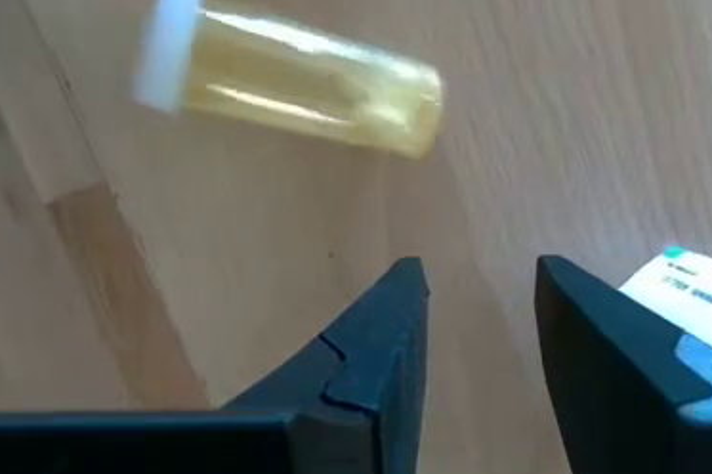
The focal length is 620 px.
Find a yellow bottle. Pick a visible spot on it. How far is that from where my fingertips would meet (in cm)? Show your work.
Where the fingertips would meet: at (491, 279), depth: about 10.9 cm
Yellow bottle: at (235, 62), depth: about 14.9 cm
Forward = object depth - fingertip depth = 14.9 - 10.9 = 4.0 cm
Right of the fingertips: about -5.8 cm
Down from the fingertips: about -4.6 cm
Total distance = sqrt(forward^2 + right^2 + down^2) = sqrt(4.0^2 + (-5.8)^2 + (-4.6)^2) = 8.4 cm
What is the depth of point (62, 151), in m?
0.28
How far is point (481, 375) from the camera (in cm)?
17.3
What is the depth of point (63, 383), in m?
0.29
